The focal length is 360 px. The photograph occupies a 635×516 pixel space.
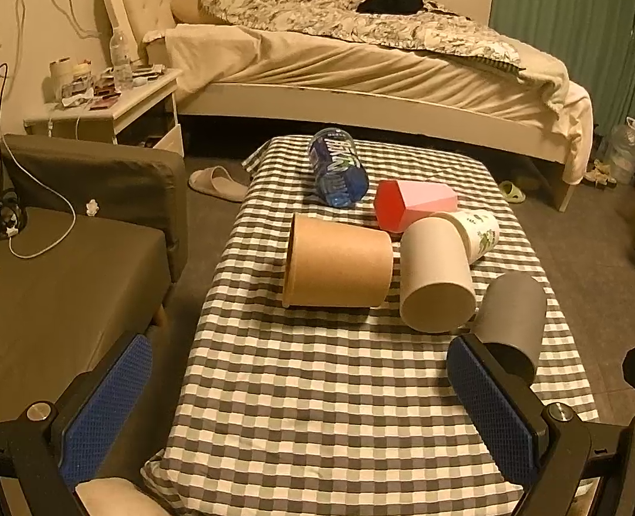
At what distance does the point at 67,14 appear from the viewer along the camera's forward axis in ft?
2.710

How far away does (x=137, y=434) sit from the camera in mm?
660

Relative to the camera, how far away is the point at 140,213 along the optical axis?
731mm

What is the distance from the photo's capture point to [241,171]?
1.481m

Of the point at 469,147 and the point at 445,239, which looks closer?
the point at 445,239

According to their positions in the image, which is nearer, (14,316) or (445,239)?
(445,239)

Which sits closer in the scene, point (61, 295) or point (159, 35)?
point (61, 295)

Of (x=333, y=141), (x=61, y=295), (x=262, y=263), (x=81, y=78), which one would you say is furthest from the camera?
(x=81, y=78)

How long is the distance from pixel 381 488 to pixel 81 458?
0.743 ft

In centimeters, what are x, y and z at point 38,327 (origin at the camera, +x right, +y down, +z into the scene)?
(-49.2, 13.4, 49.4)

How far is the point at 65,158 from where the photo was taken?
0.667 m

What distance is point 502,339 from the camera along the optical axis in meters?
0.249

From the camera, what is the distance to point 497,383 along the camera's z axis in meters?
0.084

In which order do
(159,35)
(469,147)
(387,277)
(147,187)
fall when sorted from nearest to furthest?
(387,277) → (147,187) → (159,35) → (469,147)

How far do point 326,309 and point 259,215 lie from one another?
6.31 inches

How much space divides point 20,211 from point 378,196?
2.764 ft

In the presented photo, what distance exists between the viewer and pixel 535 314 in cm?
27.3

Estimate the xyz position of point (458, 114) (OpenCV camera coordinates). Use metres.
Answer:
(0.555, -0.548, 1.252)

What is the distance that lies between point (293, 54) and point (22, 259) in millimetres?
1118

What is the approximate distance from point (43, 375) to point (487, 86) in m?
1.584

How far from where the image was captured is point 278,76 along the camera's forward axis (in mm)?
1238

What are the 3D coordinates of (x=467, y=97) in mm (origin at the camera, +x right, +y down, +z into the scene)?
(595, -612, 1225)

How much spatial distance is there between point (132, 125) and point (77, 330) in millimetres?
917
